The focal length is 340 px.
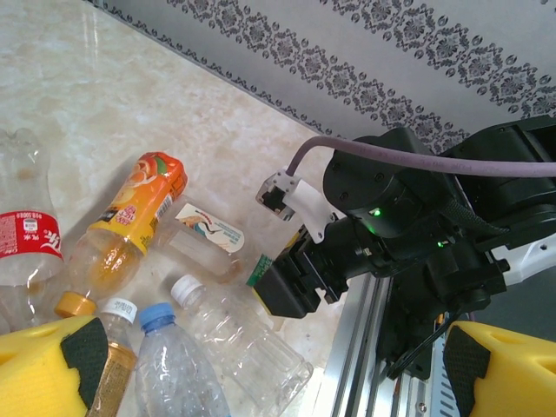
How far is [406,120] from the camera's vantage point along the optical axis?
0.629 m

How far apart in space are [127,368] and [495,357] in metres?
0.283

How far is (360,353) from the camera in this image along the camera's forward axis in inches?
16.25

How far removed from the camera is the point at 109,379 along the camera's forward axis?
0.261m

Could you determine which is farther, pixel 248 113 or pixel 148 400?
pixel 248 113

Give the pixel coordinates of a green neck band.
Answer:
[259, 271]

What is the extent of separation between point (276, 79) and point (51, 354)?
26.36 inches

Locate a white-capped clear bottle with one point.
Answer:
(239, 342)

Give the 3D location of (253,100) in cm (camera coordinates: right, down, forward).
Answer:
(-3.5, -20.3, 62.5)

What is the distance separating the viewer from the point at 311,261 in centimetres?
30.2

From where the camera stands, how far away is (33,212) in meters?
0.318

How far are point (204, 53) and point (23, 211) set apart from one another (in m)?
0.508

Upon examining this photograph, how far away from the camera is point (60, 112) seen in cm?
46.5

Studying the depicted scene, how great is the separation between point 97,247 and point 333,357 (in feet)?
0.926

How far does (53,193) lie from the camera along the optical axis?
1.296 ft

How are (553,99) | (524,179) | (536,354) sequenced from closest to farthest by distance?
(536,354) < (524,179) < (553,99)

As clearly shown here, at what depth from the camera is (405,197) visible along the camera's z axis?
22.4 cm

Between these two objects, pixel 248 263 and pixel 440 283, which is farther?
pixel 248 263

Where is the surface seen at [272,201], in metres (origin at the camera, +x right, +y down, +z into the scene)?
(0.000, -0.009, 0.319)

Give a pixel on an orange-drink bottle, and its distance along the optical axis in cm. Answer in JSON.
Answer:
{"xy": [131, 208], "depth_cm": 35.2}
